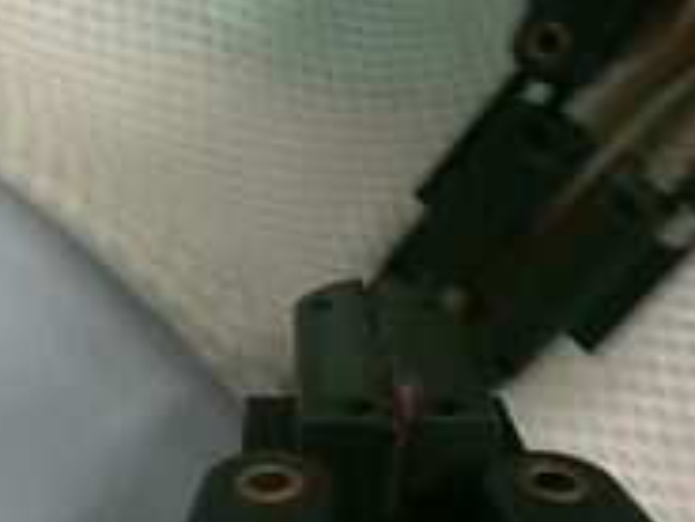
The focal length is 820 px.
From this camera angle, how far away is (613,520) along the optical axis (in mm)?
66

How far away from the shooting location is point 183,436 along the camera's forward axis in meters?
0.122

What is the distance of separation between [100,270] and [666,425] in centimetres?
10.0

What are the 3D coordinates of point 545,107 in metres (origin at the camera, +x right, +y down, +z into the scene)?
(0.027, -0.021, 0.118)

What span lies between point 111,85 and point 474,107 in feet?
0.238

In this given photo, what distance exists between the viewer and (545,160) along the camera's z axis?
118 millimetres

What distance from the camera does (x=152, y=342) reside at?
0.130m

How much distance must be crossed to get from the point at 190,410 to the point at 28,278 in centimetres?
3.5

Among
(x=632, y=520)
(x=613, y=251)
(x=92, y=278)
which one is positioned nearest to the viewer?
(x=632, y=520)

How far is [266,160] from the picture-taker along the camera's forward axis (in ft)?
0.511

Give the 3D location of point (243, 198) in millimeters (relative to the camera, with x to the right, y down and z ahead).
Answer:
(-19, -11, 149)

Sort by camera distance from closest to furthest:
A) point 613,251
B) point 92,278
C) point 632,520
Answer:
point 632,520 → point 613,251 → point 92,278

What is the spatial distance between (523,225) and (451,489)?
5.1 cm

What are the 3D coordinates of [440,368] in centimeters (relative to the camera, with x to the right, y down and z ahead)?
(0.9, 1.1, 8.3)

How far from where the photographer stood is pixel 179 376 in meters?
0.127

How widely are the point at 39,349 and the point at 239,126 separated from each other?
59 millimetres

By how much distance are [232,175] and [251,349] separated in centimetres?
4.4

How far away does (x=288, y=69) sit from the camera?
0.169 meters

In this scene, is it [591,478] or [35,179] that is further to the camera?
[35,179]

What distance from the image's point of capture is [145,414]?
4.82 inches

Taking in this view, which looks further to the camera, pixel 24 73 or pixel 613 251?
pixel 24 73

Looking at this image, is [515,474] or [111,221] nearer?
[515,474]

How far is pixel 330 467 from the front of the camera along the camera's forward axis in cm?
7.6
